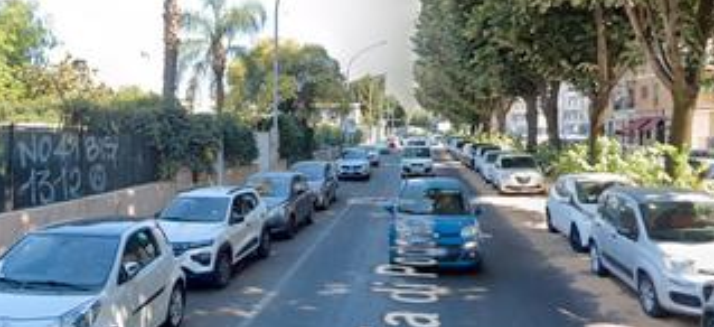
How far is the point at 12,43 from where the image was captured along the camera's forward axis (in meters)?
45.8

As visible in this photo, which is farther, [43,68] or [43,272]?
[43,68]

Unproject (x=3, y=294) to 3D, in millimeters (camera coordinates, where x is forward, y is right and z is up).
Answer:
(6478, -3023, -1119)

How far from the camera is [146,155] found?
759 inches

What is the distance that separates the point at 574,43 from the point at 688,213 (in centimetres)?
1291

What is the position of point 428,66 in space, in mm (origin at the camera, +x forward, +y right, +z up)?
(43266, 4478, 6013)

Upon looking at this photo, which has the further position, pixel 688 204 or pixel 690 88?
pixel 690 88

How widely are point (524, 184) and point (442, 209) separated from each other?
13.6m

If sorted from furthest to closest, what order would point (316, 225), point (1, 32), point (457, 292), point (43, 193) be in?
point (1, 32) > point (316, 225) > point (43, 193) > point (457, 292)

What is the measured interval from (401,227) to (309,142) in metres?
31.3

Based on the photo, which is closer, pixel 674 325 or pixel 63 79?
pixel 674 325

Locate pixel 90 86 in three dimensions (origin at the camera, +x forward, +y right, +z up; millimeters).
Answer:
(45489, -16365, 4843)

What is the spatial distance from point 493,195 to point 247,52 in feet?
77.9

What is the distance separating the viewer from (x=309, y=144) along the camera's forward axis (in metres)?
42.3

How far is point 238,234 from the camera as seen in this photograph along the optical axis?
37.3 feet

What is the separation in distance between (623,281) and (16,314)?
7.60m

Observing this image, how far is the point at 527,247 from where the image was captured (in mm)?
13913

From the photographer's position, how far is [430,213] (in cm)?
1143

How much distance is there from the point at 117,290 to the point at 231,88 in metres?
39.2

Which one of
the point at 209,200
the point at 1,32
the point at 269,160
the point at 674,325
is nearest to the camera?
the point at 674,325

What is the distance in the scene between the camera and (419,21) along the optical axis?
37729mm

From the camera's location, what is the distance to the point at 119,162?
57.5 feet

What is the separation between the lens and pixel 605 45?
19.7 metres
